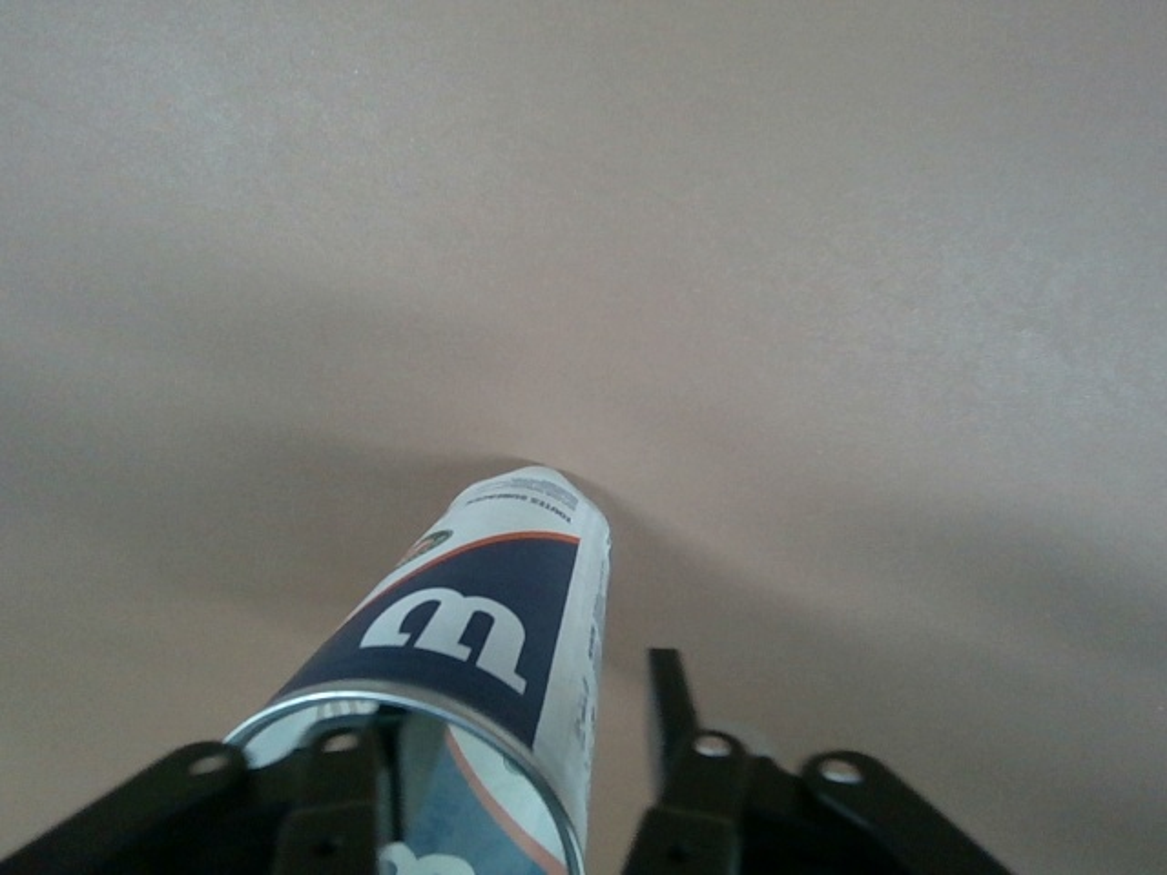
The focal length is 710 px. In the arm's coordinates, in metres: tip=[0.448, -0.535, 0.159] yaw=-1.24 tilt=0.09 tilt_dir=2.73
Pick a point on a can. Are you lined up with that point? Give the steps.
Can: pixel (480, 637)
Spot straight below the gripper: (544, 712)
Error right in the picture ≈ -0.014 m
Error up in the picture ≈ 0.020 m
Picture right, in the arm's axes = (cos(yaw), sin(yaw)) = (cos(-1.24), sin(-1.24)) = (0.325, -0.946)
Picture up, in the arm's axes = (-sin(yaw), cos(yaw)) = (0.946, 0.325)
Move = error right * picture right + error up * picture up = -0.014 * (0.325, -0.946) + 0.020 * (0.946, 0.325) = (0.014, 0.020) m
Target = tip + move = (0.448, -0.535) + (0.014, 0.020) = (0.462, -0.515) m
Distance to move = sqrt(0.014^2 + 0.020^2) = 0.024 m
Lined up (within 0.02 m)? 0.024 >= 0.02, so no
